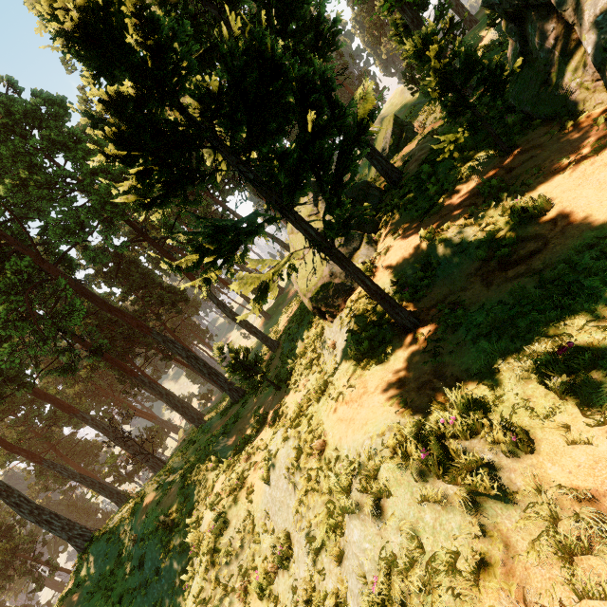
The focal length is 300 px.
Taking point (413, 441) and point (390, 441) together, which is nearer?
point (413, 441)

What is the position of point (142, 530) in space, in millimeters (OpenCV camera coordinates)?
(-7209, 10186, 13609)

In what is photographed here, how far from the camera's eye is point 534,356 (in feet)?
12.7

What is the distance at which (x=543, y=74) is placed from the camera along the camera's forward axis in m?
7.55

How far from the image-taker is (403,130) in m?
22.3

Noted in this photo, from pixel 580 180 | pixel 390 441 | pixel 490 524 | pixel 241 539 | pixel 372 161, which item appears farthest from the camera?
pixel 372 161

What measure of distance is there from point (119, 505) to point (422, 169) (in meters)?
34.5

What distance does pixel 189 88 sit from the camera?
5191 millimetres

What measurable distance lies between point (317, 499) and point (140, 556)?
12221mm

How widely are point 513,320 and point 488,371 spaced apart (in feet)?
3.19

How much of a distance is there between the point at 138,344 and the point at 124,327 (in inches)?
118

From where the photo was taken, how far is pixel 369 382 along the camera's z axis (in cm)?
638

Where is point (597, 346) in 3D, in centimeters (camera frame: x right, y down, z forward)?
(342, 50, 353)

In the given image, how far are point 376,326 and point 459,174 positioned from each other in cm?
535

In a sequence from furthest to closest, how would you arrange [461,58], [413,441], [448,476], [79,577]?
[79,577], [461,58], [413,441], [448,476]

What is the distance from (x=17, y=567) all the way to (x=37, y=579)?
689cm

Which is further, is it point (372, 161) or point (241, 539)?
point (372, 161)

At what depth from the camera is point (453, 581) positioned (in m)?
2.68

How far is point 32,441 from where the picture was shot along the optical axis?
54188mm

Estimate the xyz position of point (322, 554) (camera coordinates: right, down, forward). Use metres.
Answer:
(0.33, 4.31, 5.21)

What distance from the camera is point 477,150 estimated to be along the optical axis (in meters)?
8.93

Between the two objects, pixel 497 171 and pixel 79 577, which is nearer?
pixel 497 171

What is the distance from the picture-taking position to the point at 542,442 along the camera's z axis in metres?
3.26
